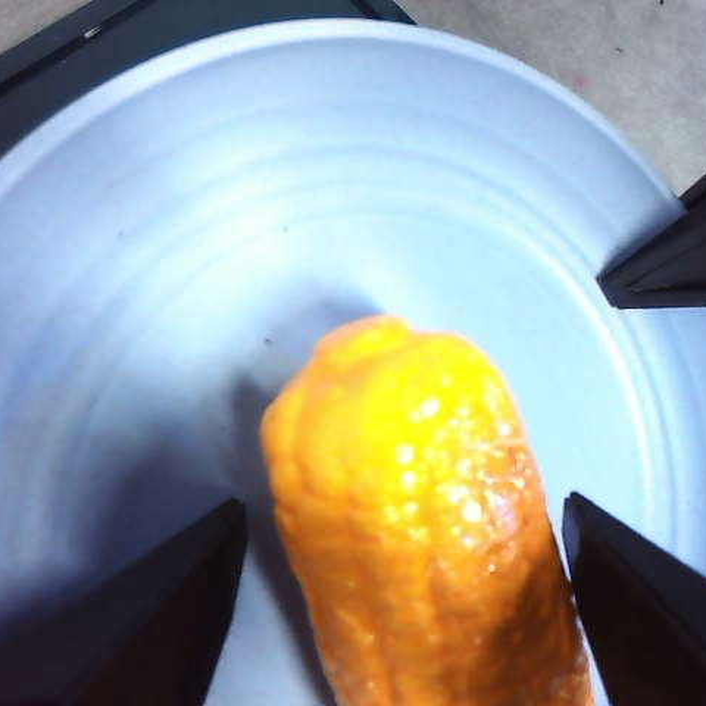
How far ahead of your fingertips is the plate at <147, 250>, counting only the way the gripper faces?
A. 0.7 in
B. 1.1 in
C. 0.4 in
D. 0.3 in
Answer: B
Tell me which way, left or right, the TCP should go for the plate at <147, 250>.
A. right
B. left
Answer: B
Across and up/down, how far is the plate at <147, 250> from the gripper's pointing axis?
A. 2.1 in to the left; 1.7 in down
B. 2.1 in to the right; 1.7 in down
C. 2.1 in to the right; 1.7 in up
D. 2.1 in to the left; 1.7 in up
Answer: D
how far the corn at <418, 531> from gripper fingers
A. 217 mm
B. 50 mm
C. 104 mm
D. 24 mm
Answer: D
